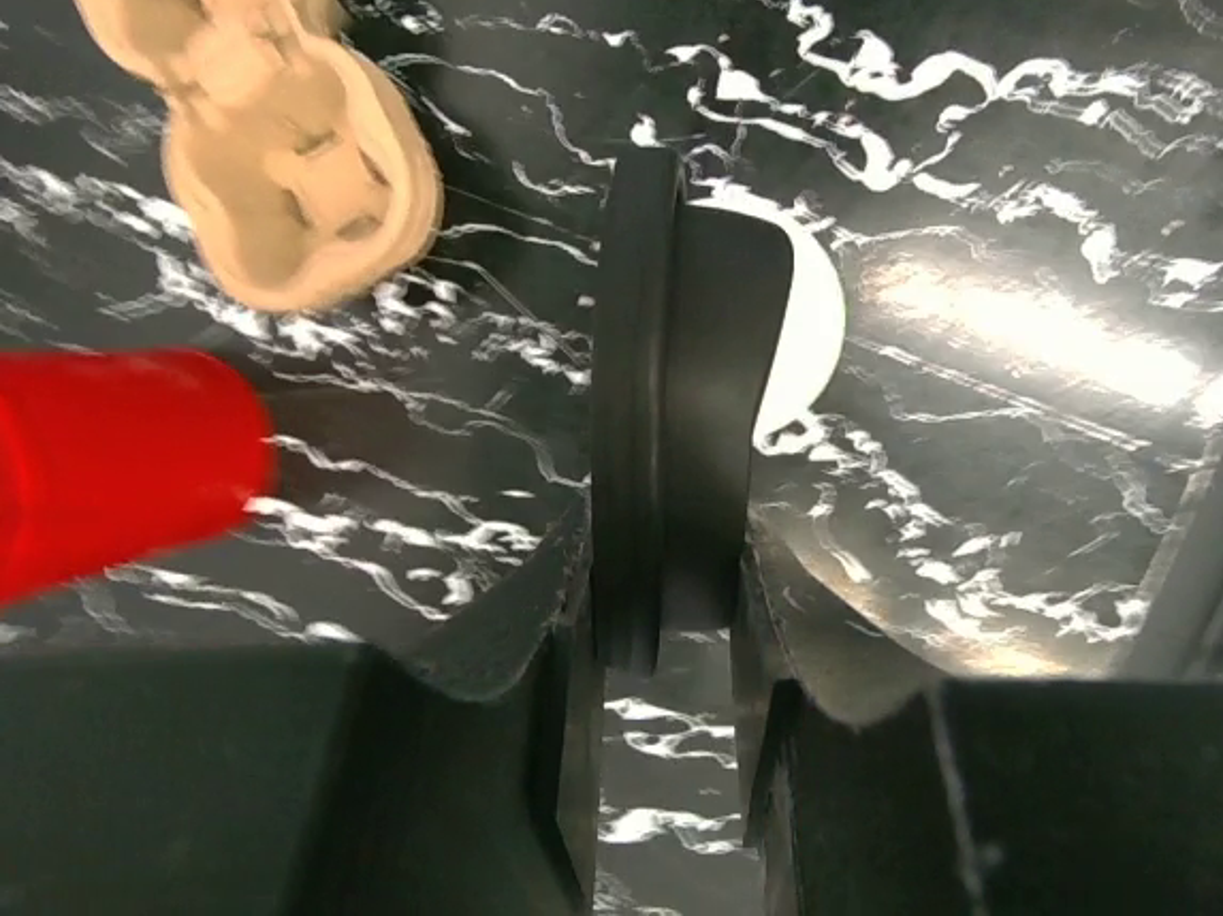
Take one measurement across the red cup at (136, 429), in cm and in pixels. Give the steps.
True size ≈ 10.0 cm
Opposite edges: (136, 351), (136, 556)
Size in pixels = 556 - 351 = 205 px
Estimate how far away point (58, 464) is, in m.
0.322
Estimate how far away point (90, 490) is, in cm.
33.6
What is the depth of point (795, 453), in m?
0.394
